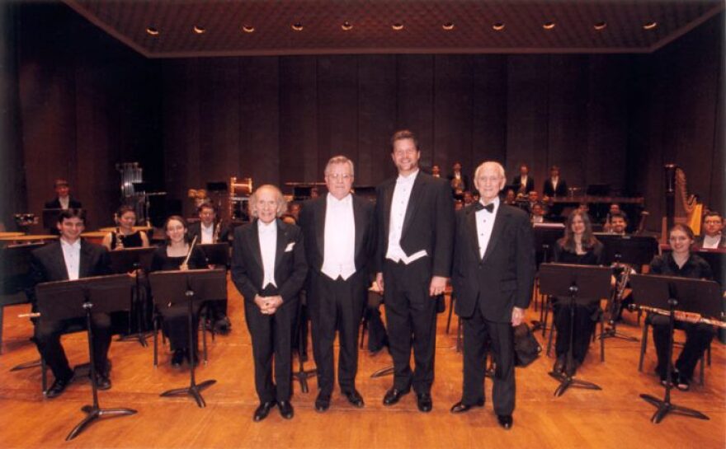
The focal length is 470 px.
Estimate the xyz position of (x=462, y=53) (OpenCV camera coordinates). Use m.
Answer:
(2.87, -4.93, 13.62)

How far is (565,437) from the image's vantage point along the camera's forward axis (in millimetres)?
2973

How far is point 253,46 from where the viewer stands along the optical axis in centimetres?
1327

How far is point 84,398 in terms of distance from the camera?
3570mm

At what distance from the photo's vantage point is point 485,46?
13125mm

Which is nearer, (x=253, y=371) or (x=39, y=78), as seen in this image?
(x=253, y=371)

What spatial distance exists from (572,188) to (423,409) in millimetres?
12326

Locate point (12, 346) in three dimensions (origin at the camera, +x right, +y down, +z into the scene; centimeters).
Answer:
(-349, 122, 470)

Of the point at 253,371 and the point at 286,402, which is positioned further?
the point at 253,371

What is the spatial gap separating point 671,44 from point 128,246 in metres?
13.1

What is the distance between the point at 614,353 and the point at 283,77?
11987 mm

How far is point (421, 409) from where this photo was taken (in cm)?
327

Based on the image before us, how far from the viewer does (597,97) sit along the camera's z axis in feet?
44.8

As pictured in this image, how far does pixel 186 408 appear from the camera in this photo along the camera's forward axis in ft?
11.0

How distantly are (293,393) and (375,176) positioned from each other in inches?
437

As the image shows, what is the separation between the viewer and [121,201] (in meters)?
12.0

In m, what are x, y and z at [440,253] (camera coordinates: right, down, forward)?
(0.52, 0.19, 3.13)

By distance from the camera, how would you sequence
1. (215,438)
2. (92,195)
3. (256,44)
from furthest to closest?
(256,44) > (92,195) > (215,438)

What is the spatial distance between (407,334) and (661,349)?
227cm

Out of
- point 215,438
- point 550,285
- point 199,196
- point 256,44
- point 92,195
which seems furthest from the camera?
point 256,44

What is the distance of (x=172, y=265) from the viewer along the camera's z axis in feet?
14.6

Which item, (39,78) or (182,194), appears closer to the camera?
(39,78)

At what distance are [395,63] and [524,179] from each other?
5239 mm
